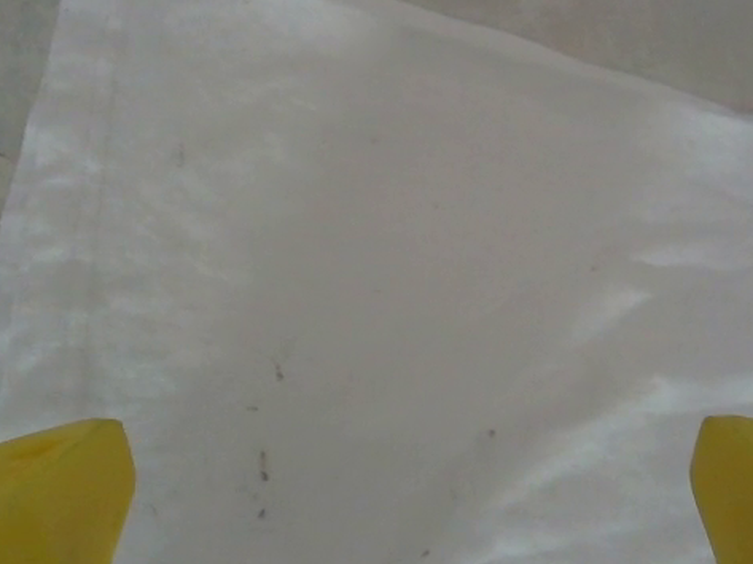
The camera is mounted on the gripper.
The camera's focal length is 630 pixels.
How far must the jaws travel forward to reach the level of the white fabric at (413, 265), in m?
0.128 m.
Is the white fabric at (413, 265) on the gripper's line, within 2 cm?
No.
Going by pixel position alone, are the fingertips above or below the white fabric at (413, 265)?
Below.
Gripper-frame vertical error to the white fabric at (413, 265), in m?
0.043 m down.
